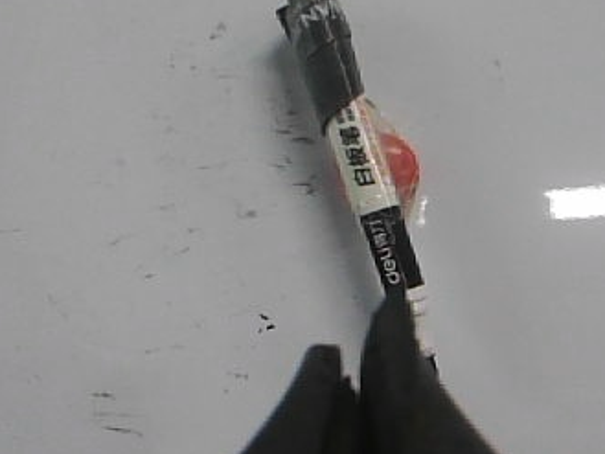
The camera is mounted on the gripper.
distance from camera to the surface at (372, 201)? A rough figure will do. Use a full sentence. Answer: The surface at (372, 201) lies at roughly 28 cm from the camera.
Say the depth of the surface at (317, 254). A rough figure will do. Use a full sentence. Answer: The camera depth at the surface at (317, 254) is 32 cm.
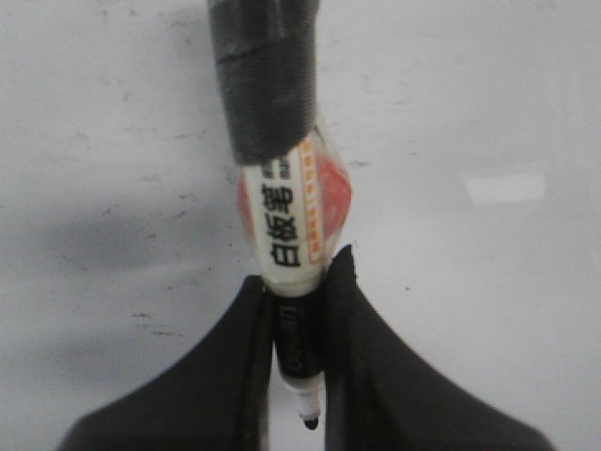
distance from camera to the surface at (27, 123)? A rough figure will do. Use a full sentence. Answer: The surface at (27, 123) lies at roughly 14 cm from the camera.
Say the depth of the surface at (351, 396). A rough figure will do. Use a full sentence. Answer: The camera depth at the surface at (351, 396) is 8 cm.
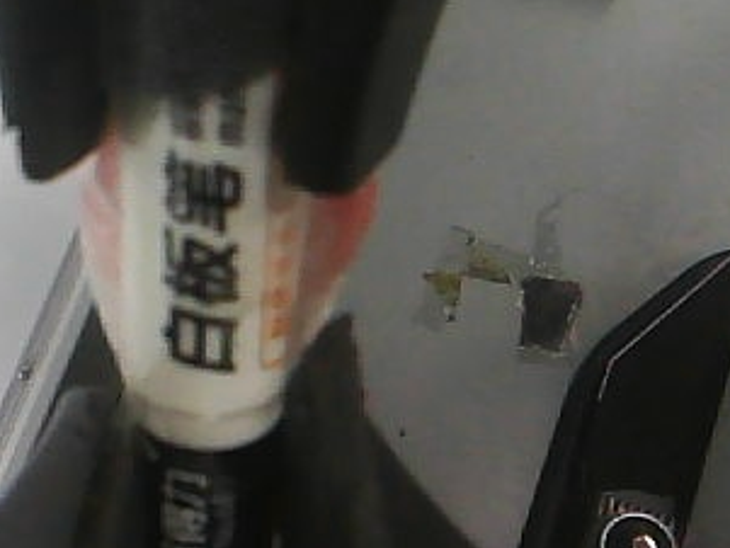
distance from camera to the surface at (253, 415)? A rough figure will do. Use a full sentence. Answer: The surface at (253, 415) lies at roughly 10 cm from the camera.
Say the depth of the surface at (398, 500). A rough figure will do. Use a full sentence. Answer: The camera depth at the surface at (398, 500) is 10 cm.
